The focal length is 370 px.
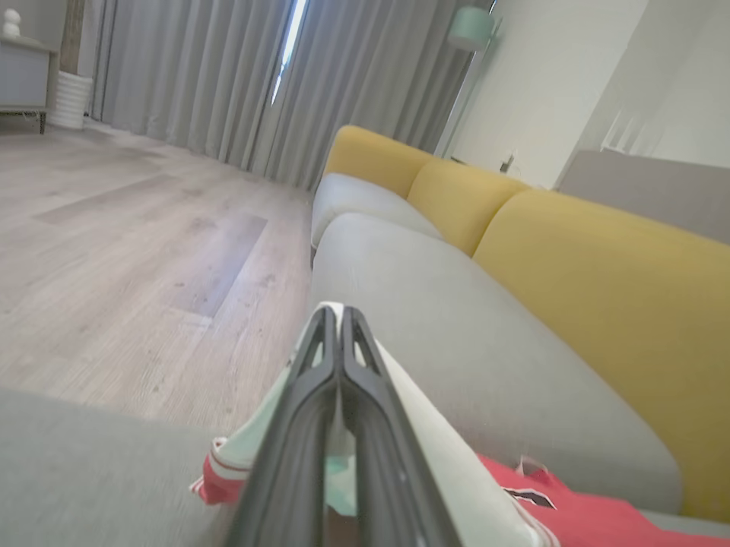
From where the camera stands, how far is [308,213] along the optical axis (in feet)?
8.741

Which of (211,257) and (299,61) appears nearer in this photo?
(211,257)

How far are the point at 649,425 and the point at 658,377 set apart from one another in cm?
9.1

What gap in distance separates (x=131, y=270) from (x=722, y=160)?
2012 millimetres

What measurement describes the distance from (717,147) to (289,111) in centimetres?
283.6

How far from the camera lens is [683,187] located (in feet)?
3.821

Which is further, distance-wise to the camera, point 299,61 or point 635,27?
point 299,61

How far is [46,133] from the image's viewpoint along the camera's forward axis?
7.005 ft

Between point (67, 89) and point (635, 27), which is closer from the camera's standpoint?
point (635, 27)

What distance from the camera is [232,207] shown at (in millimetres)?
2112

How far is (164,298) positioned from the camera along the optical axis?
1.051 metres

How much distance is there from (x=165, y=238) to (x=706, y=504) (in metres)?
1.655

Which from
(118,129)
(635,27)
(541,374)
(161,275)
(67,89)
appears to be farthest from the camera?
(118,129)

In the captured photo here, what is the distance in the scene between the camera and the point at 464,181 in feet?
6.147

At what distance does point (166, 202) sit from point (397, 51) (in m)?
2.400

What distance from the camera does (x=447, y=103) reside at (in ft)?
11.119

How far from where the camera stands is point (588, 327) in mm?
913

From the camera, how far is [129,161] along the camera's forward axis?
225.4cm

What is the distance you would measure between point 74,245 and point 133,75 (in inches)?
101.50

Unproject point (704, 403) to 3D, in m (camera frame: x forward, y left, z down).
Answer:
(0.632, -0.569, 0.217)

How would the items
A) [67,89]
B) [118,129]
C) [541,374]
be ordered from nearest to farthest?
[541,374], [67,89], [118,129]

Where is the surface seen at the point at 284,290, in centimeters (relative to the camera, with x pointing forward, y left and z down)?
(139.5, 30.8, 6.6)

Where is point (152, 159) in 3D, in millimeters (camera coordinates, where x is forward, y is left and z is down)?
(2465, 1460, -786)
